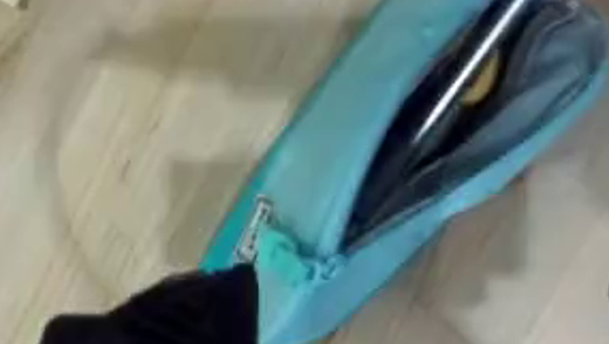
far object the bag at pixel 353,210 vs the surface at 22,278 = surface at 22,278
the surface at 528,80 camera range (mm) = 369
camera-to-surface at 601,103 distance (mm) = 427
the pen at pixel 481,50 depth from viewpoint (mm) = 371
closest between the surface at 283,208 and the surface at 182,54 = surface at 283,208
